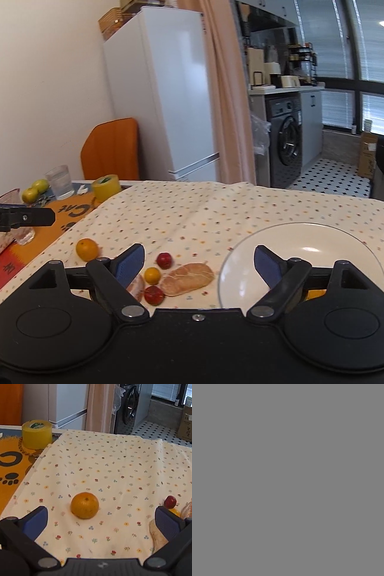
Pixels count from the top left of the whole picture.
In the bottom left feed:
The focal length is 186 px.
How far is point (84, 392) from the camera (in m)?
1.12
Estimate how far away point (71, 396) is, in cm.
100.5
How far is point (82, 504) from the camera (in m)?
0.27
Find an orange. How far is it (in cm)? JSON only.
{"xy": [84, 505], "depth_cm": 27.1}
